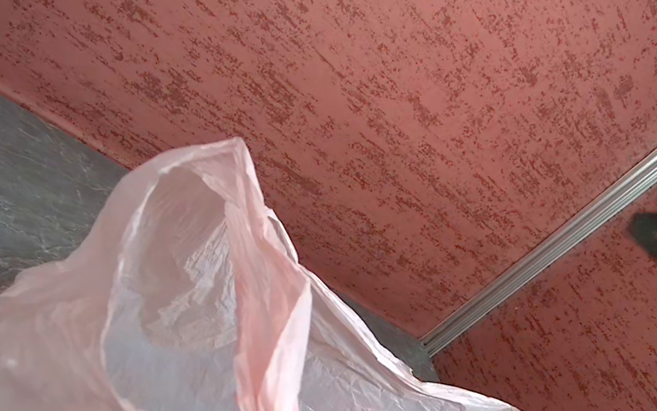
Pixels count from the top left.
Prompt: What's the difference between how far the spot at (318, 178) is and how far the spot at (212, 88) is from the camera?
Response: about 11.7 centimeters

Prompt: Tell me how far into the scene the spot at (458, 66) sits, measured from the camera.
Response: about 74.0 centimeters

Prompt: Guess how far the spot at (49, 26) is from the lens.
Response: about 59.1 centimeters

